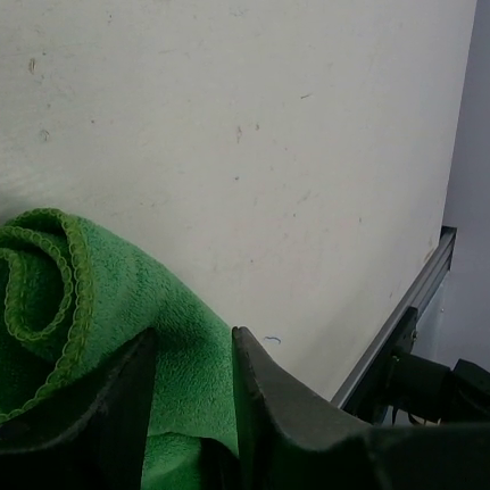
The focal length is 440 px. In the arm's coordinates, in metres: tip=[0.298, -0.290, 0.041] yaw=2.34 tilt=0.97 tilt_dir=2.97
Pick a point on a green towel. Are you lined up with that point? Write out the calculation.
Green towel: pixel (52, 291)
Where the gripper would land if lowered straight down: (180, 325)
Error right in the image ≈ -0.041 m
Error up in the image ≈ 0.024 m
Image right, in the arm's axes = (cos(yaw), sin(yaw)) = (cos(2.34), sin(2.34)) = (-0.696, 0.718)
Image up, in the arm's axes = (-sin(yaw), cos(yaw)) = (-0.718, -0.696)
Move = error right × image right + error up × image up = -0.041 × (-0.696, 0.718) + 0.024 × (-0.718, -0.696) = (0.011, -0.046) m
Target = tip + move = (0.298, -0.290) + (0.011, -0.046) = (0.309, -0.336) m
Distance to move = √(0.011² + (-0.046)²) = 0.047 m
Lined up (within 0.02 m)? 0.047 ≥ 0.02, so no
